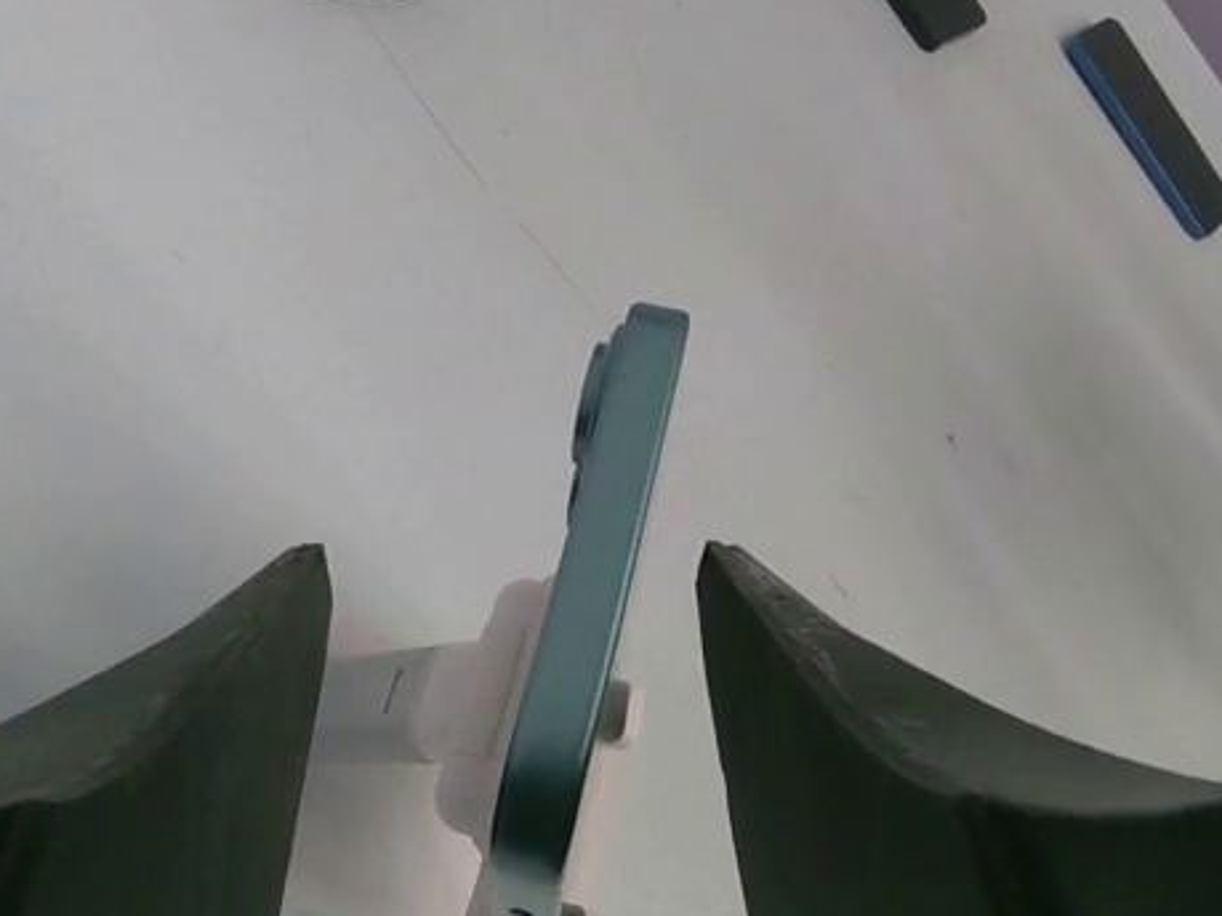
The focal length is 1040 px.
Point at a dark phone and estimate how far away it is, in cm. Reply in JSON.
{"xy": [1100, 54], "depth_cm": 64.0}
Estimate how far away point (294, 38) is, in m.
0.34
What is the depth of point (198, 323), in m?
0.28
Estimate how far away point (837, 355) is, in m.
0.42
